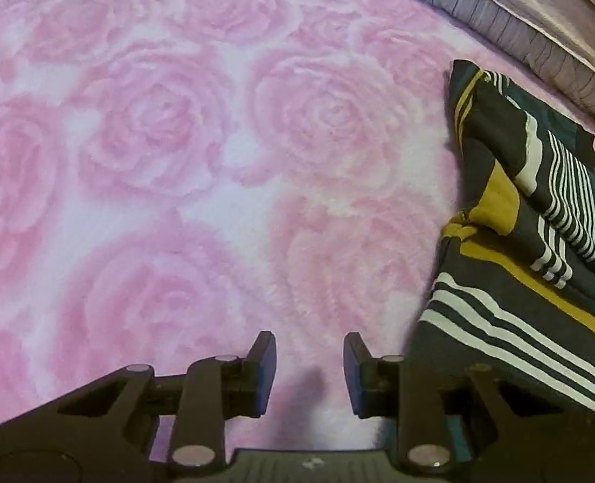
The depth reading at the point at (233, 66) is 0.26 m.
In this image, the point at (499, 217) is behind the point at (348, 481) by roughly 0.18 m.
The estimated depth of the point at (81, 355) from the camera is 0.15 m.
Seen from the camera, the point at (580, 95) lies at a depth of 0.41 m.
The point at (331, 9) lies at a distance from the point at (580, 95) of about 0.35 m.
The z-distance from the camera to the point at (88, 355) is 0.15 m.
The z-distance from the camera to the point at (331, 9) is 0.34 m.
